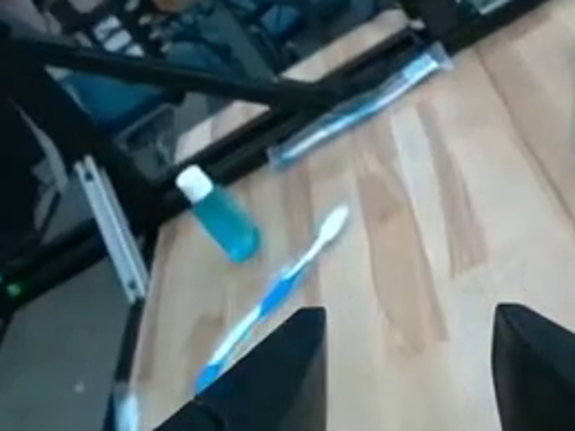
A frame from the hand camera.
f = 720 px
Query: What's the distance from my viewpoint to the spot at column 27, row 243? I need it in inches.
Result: Depth: 35.1 in.
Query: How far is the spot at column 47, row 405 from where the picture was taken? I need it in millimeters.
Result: Maybe 2400 mm.
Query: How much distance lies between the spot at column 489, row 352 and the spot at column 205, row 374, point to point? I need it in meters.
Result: roughly 0.230 m
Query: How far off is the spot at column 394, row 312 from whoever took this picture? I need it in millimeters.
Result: Depth: 484 mm.
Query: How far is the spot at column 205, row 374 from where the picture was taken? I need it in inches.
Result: 21.7 in or so.
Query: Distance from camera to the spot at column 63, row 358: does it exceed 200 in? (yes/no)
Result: No
